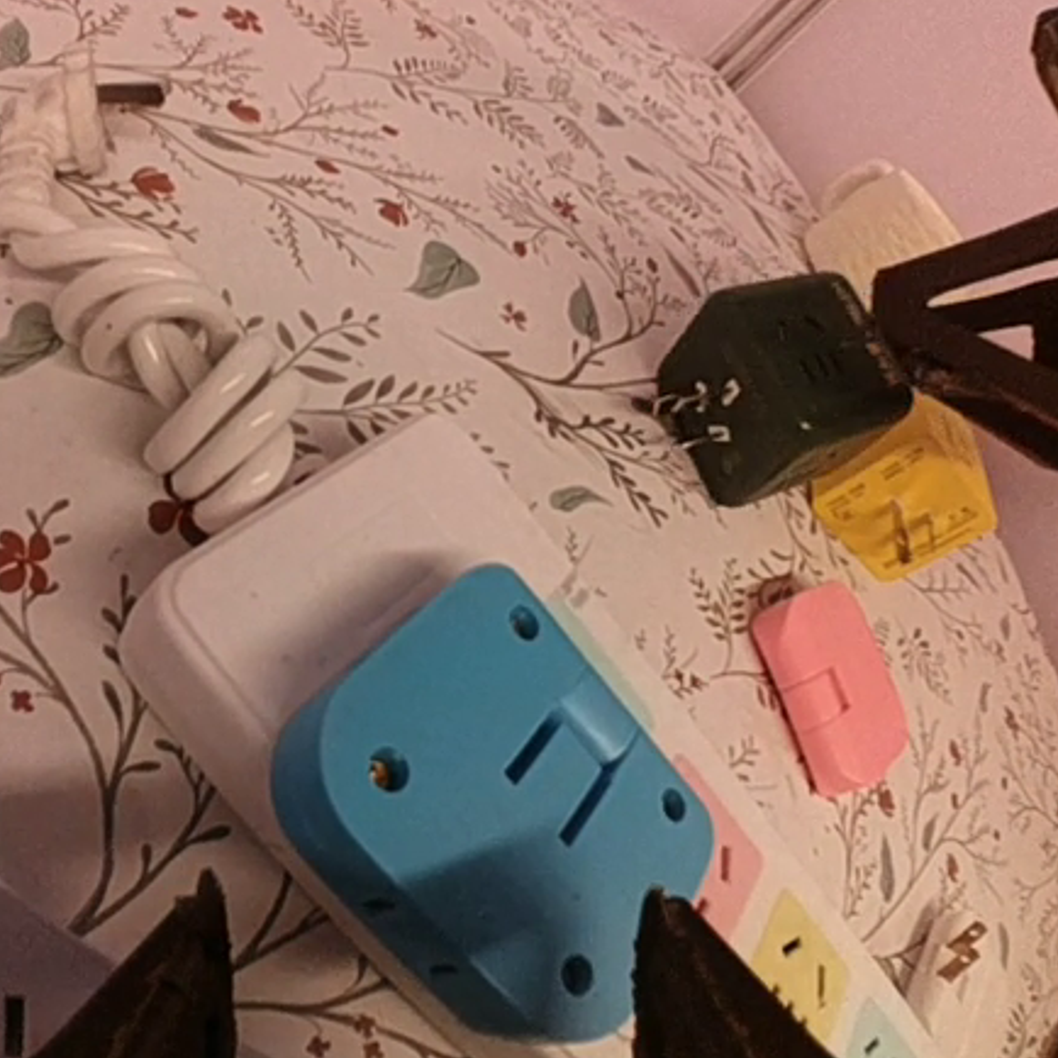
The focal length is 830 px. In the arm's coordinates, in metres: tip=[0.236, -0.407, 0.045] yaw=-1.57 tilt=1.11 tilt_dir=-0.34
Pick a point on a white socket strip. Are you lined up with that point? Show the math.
White socket strip: pixel (364, 532)
Going straight down, the gripper lands at: (425, 938)
Offset right in the picture ≈ -0.002 m
Offset up in the picture ≈ 0.066 m
Picture right, in the arm's axes = (cos(yaw), sin(yaw)) = (cos(-1.57), sin(-1.57)) = (0.001, -1.000)
Picture up, in the arm's axes = (-sin(yaw), cos(yaw)) = (1.000, 0.001)
Move = offset right × picture right + offset up × picture up = -0.002 × (0.001, -1.000) + 0.066 × (1.000, 0.001) = (0.066, 0.002) m
Goal = tip + move = (0.236, -0.407) + (0.066, 0.002) = (0.302, -0.405) m
Distance to move = √(0.066² + 0.002²) = 0.066 m
Lined up (within 0.02 m)? 0.066 ≥ 0.02, so no
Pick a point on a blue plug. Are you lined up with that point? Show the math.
Blue plug: pixel (483, 832)
Going straight down, the gripper lands at: (425, 938)
Offset right in the picture ≈ 0.008 m
Offset up in the picture ≈ 0.014 m
Picture right, in the arm's axes = (cos(yaw), sin(yaw)) = (cos(-1.57), sin(-1.57)) = (0.001, -1.000)
Picture up, in the arm's axes = (-sin(yaw), cos(yaw)) = (1.000, 0.001)
Move = offset right × picture right + offset up × picture up = 0.008 × (0.001, -1.000) + 0.014 × (1.000, 0.001) = (0.014, -0.008) m
Goal = tip + move = (0.236, -0.407) + (0.014, -0.008) = (0.250, -0.415) m
Distance to move = √(0.014² + (-0.008)²) = 0.016 m
Lined up (within 0.02 m)? 0.016 < 0.02, so yes
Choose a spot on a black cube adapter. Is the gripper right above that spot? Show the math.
Black cube adapter: pixel (791, 386)
Going straight down, the gripper lands at: (425, 938)
Offset right in the picture ≈ 0.134 m
Offset up in the picture ≈ 0.155 m
Picture right, in the arm's axes = (cos(yaw), sin(yaw)) = (cos(-1.57), sin(-1.57)) = (0.001, -1.000)
Picture up, in the arm's axes = (-sin(yaw), cos(yaw)) = (1.000, 0.001)
Move = offset right × picture right + offset up × picture up = 0.134 × (0.001, -1.000) + 0.155 × (1.000, 0.001) = (0.155, -0.134) m
Goal = tip + move = (0.236, -0.407) + (0.155, -0.134) = (0.391, -0.541) m
Distance to move = √(0.155² + (-0.134)²) = 0.205 m
Lined up (within 0.02 m)? 0.205 ≥ 0.02, so no
